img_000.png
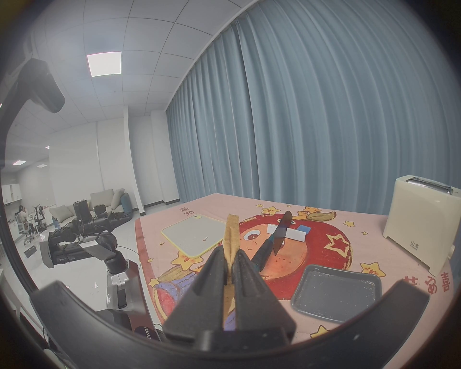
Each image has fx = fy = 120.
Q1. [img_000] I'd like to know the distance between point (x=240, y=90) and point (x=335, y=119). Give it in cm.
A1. roughly 95.3cm

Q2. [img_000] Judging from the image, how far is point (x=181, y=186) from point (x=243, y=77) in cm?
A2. Close to 281.4cm.

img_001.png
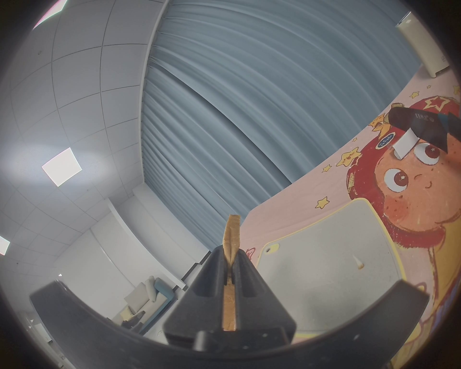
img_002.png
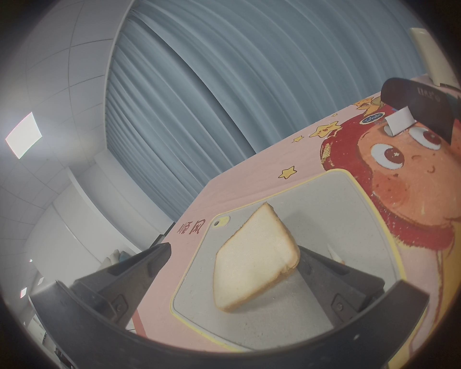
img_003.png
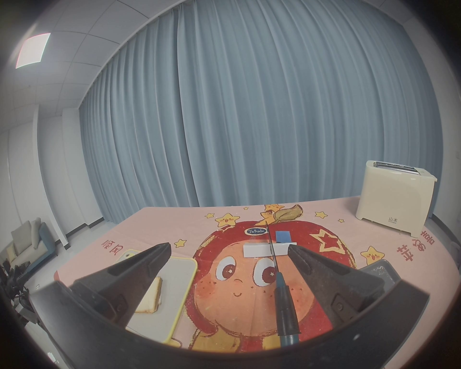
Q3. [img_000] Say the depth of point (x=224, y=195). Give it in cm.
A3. It's about 87.2cm away.

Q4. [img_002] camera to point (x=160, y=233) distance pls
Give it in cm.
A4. Around 297.3cm.

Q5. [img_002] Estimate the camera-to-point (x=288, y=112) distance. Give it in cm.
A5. Estimated at 71.7cm.

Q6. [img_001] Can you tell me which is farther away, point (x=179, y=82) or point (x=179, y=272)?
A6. Point (x=179, y=272) is deeper.

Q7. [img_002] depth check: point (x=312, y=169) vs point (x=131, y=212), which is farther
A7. point (x=131, y=212)

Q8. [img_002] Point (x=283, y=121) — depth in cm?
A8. It's about 76.3cm away.

